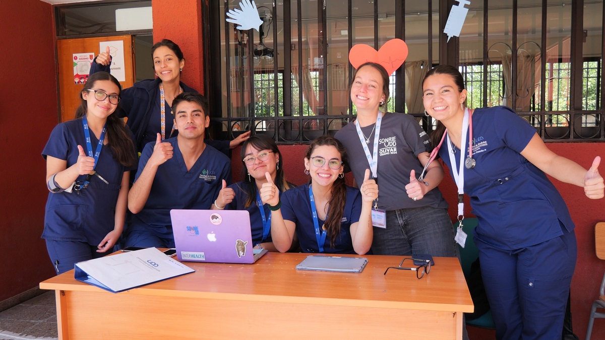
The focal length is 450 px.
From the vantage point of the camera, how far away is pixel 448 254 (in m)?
2.20

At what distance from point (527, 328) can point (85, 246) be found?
7.53ft

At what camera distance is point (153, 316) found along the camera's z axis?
1694 mm

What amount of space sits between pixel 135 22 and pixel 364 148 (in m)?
2.87

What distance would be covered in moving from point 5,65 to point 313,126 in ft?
8.61

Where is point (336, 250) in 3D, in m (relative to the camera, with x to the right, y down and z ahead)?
(0.17, 0.40, 2.25)

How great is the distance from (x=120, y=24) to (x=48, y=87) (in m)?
0.88

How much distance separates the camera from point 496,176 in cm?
199

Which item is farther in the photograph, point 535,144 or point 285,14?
point 285,14

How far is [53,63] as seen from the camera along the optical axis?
4.16 meters

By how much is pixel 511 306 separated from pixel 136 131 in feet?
7.93

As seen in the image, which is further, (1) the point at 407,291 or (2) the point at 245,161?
(2) the point at 245,161

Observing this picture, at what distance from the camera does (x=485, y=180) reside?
2006mm

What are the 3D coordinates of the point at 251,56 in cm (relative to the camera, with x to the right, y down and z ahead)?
(-37, -84, 330)

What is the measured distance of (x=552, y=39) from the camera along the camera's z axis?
3254 millimetres

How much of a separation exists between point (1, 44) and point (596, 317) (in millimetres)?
4658

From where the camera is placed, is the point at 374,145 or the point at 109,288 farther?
the point at 374,145

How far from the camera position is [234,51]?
10.9 ft

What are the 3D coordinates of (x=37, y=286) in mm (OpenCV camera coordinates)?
(-2355, 1040, 3965)

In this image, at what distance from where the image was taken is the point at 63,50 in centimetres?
418

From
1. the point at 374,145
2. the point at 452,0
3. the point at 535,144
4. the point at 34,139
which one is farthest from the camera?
the point at 34,139

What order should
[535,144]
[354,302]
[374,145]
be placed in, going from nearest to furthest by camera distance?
[354,302]
[535,144]
[374,145]

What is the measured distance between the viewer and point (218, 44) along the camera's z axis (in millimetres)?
3314
